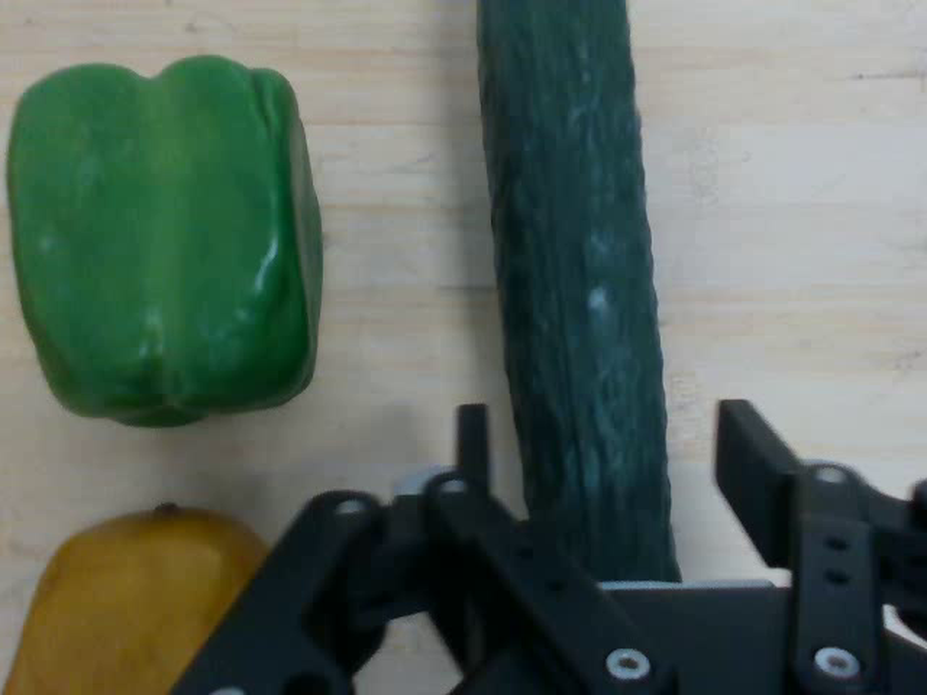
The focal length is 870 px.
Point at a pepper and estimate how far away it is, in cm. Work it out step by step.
Pixel: (165, 203)
Edge pixels: (154, 79), (181, 422)
Span in the image = √((181 − 154)² + (422 − 79)²) = 344 px
Physical span ≈ 7.3 cm
Depth = focal length × physical span / span in the image = 870 × 7.3 / 344 = 18.5 cm
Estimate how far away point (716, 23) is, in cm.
24.5
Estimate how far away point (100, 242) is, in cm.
17.3
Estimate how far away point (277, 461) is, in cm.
21.5
